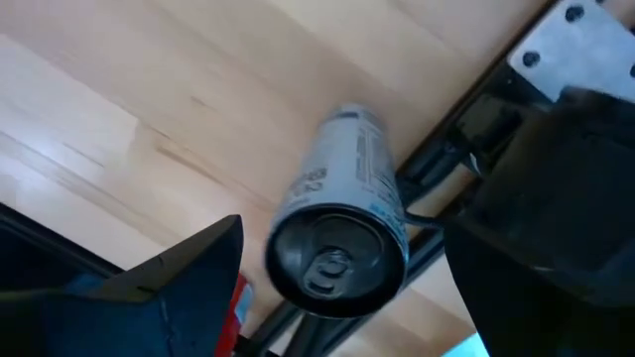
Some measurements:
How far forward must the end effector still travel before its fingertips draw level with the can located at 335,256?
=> 0.5 centimeters
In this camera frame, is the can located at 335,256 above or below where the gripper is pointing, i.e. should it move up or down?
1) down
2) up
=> 1
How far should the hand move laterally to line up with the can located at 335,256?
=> left: 0.3 centimeters
